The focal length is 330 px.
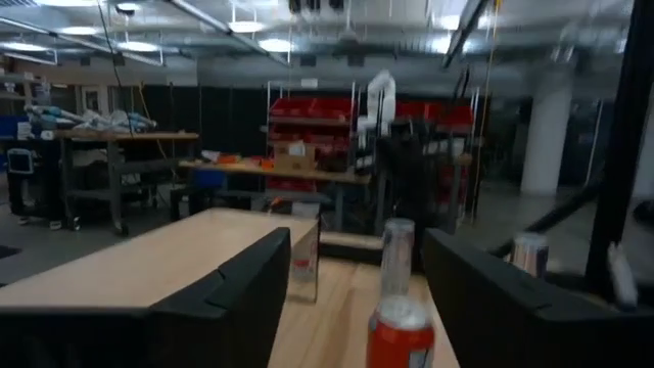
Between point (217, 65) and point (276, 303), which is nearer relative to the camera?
point (276, 303)

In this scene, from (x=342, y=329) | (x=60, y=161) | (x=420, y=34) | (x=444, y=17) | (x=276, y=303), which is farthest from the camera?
(x=420, y=34)

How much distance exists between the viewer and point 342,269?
0.723m

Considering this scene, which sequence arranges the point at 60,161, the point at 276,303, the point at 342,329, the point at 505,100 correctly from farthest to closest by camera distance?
the point at 505,100, the point at 60,161, the point at 342,329, the point at 276,303

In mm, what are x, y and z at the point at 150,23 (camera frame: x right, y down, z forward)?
(-2308, -2125, 4233)

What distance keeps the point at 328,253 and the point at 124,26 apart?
489.3cm

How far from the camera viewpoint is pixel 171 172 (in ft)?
13.570

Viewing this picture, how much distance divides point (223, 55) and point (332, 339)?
16.577 feet

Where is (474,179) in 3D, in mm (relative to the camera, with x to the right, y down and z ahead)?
(1921, -104, 4349)

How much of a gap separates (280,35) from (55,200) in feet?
10.393

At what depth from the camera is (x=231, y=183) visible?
3432 mm

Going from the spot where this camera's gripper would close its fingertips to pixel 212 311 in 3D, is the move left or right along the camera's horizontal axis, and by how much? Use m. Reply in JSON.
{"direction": "left", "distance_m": 0.030}

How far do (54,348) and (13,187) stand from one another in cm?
471.5

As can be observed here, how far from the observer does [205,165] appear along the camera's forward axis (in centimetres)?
317.8

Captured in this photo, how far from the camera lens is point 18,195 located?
3.429 metres

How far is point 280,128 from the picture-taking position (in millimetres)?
4019

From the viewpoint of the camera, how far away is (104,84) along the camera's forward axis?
4.251 m

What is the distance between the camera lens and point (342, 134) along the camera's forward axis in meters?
3.916

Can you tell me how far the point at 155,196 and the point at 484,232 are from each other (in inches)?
167.96

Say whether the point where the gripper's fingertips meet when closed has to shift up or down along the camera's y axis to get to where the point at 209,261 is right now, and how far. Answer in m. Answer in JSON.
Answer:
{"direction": "down", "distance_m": 0.063}

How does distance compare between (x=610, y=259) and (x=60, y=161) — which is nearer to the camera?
(x=610, y=259)

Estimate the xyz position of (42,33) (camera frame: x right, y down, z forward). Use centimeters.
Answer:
(-369.6, -198.6, 422.1)

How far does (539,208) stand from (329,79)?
3.541 meters

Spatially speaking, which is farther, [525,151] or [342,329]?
[525,151]

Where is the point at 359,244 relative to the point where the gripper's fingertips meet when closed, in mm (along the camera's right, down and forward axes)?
(66, 126, 728)

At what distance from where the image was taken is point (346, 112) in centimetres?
392.6

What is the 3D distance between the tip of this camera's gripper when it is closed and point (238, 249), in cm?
32.4
